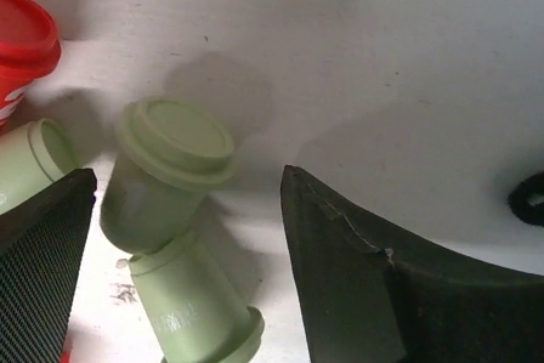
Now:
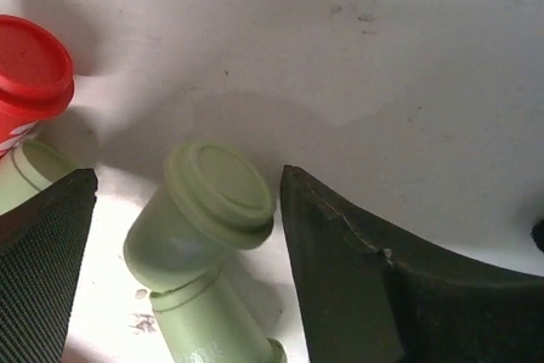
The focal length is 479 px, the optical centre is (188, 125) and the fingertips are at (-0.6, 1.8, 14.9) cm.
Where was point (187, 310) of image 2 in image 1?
[163, 273]
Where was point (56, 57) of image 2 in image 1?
[38, 21]
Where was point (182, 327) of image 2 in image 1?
[158, 290]
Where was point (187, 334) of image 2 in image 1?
[163, 297]
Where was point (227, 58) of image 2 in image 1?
[206, 24]
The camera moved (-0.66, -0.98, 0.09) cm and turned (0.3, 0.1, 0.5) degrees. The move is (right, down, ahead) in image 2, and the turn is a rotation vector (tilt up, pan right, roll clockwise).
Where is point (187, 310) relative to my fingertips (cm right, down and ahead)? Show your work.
Same point in image 1: (163, 273)
Lens distortion: small
Without the rotation = (163, 273) rotated by (-0.3, -0.1, -0.5) degrees = (163, 276)
Shift in y = 276 - 310 = -34 px
Pixels from centre = 276 - 125 = 151 px
Depth = (focal length · move down - pixels from centre · move ahead) / shift = (479 · (-0.98) - 151 · 0.09) / (-34) = (-469.42 - 13.59) / (-34) = -483.01 / (-34) = 14.2 cm
Right of the camera = (x - centre x) · depth / focal length = (187 - 188) · 14.2 / 479 = 0.0 cm
Down from the camera = (y - centre y) · depth / focal length = (310 - 125) · 14.2 / 479 = 5.5 cm
Offset = (right, down, depth) - fingertips = (0.0, 5.5, 14.2) - (-0.6, 1.8, 14.9) = (0.6, 3.7, -0.7) cm
Would closing now pinch that exact spot? no
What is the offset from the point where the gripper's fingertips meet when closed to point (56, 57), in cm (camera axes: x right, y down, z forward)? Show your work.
Same point in image 1: (38, 21)
Lens distortion: small
Without the rotation = (38, 21) rotated by (-0.3, -0.1, -0.5) degrees = (36, 25)
Shift in y = 25 - 57 = -32 px
Pixels from centre = 25 - 125 = -100 px
Depth = (focal length · move down - pixels from centre · move ahead) / shift = (479 · (-0.98) - (-100) · 0.09) / (-32) = (-469.42 - (-9)) / (-32) = -460.42 / (-32) = 14.4 cm
Right of the camera = (x - centre x) · depth / focal length = (56 - 188) · 14.4 / 479 = -4.0 cm
Down from the camera = (y - centre y) · depth / focal length = (57 - 125) · 14.4 / 479 = -2.0 cm
Offset = (right, down, depth) - fingertips = (-4.0, -2.0, 14.4) - (-0.6, 1.8, 14.9) = (-3.4, -3.8, -0.5) cm
Would closing now pinch that exact spot? no
